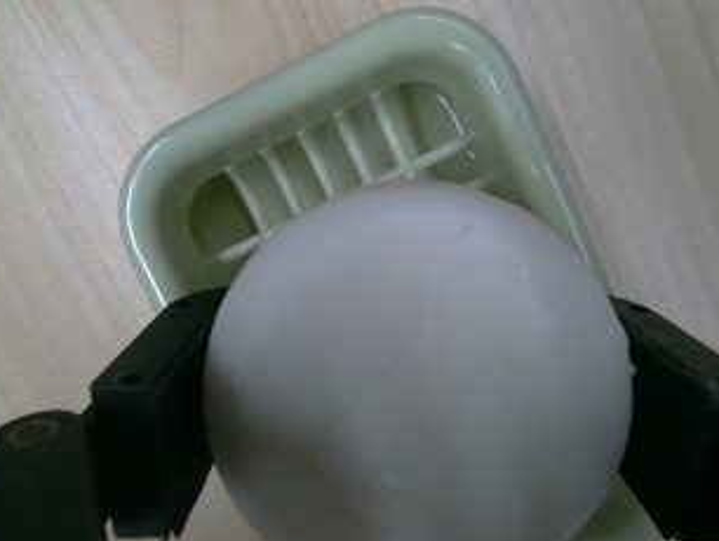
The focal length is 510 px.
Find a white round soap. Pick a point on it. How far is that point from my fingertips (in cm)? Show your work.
Where the fingertips would meet: pixel (391, 321), depth: about 11.2 cm
White round soap: pixel (419, 393), depth: about 6.7 cm
Forward = object depth - fingertip depth = 6.7 - 11.2 = -4.5 cm
Right of the fingertips: about 0.0 cm
Down from the fingertips: about 0.6 cm
Total distance = sqrt(forward^2 + right^2 + down^2) = sqrt((-4.5)^2 + 0.0^2 + 0.6^2) = 4.5 cm
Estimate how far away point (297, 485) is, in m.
0.072
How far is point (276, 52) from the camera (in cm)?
12.5
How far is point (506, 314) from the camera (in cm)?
6.7
